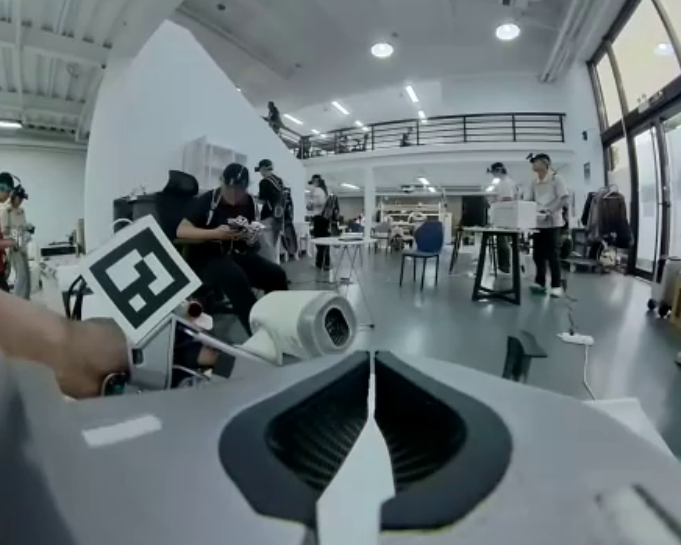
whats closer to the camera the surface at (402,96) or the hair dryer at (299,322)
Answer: hair dryer at (299,322)
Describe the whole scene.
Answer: In the foreground are dark, ridged gripper pads, with a white hair dryer and a black-and-white square marker just beyond them and part of an arm on the left. Behind them, a person in dark clothes and a cap sits looking down at something in their hands, while other people stand around the room, some by tables. There is a blue chair in the middle of the floor, tall windows on the right and a balcony with a railing at the back.
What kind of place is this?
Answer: It is a large, bright indoor workspace with a grey floor and an upper level behind a railing.
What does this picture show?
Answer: It shows a gripper's view of a white hair dryer being held near a square black-and-white marker, with several people in a large room behind it.
